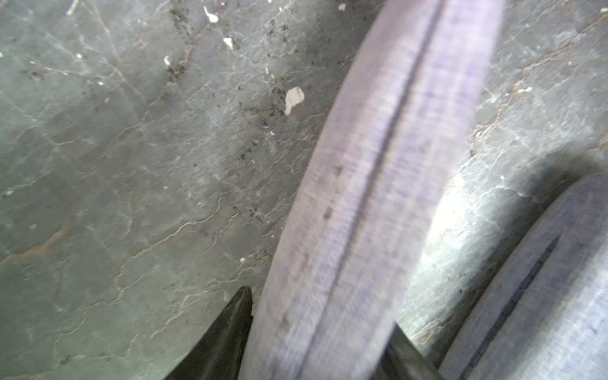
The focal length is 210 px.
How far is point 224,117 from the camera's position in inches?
4.04

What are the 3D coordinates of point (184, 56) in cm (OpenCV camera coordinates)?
(-5.6, -5.5, 10.0)

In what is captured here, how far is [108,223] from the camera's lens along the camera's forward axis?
0.11 meters

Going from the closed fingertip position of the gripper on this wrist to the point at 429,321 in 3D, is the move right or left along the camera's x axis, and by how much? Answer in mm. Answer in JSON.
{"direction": "right", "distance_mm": 67}

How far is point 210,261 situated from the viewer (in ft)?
0.35

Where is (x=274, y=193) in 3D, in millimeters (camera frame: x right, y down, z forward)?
(-14, 5, 106)

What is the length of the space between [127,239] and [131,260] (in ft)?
0.03

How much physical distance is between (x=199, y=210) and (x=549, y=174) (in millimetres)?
176

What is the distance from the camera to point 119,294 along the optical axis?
0.358 ft

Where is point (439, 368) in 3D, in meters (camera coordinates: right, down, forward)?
(0.072, 0.092, 0.112)

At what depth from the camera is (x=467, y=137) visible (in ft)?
0.34

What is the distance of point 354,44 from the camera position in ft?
0.33

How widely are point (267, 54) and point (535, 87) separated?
131 mm

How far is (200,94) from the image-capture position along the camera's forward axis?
0.334 ft

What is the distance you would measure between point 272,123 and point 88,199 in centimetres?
9.8

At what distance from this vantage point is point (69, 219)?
10.6cm

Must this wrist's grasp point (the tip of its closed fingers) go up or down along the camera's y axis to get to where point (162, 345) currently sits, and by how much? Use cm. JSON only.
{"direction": "down", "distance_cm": 3.0}

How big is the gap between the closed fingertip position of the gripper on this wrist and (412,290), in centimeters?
5.9

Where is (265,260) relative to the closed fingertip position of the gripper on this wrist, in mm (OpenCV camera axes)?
(-19, -13, 13)

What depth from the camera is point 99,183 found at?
4.11 inches

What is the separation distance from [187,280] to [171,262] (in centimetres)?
1.1
